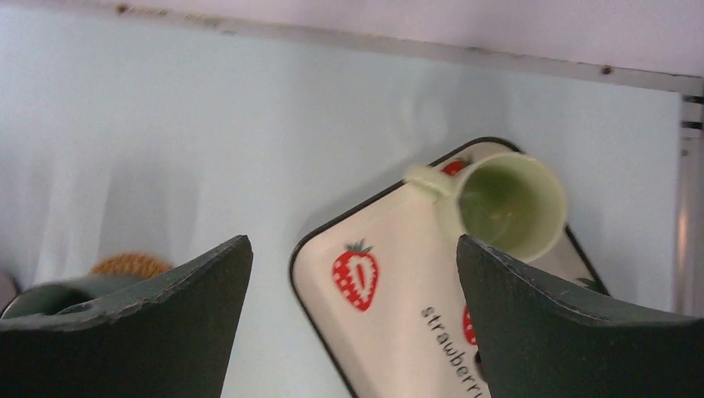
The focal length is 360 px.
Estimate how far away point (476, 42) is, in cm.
37.8
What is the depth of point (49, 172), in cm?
36.2
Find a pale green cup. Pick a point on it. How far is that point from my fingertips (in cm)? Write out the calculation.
Where the fingertips would meet: pixel (353, 241), depth ≈ 14.9 cm
Pale green cup: pixel (500, 202), depth ≈ 35.2 cm
Ahead = object depth − fingertip depth = 35.2 − 14.9 = 20.3 cm
Right of the fingertips ≈ 14.4 cm
Down from the fingertips ≈ -1.5 cm
Straight-line distance = √(ahead² + right² + down²) = √(20.3² + 14.4² + (-1.5)²) = 24.9 cm
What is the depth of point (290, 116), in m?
0.373
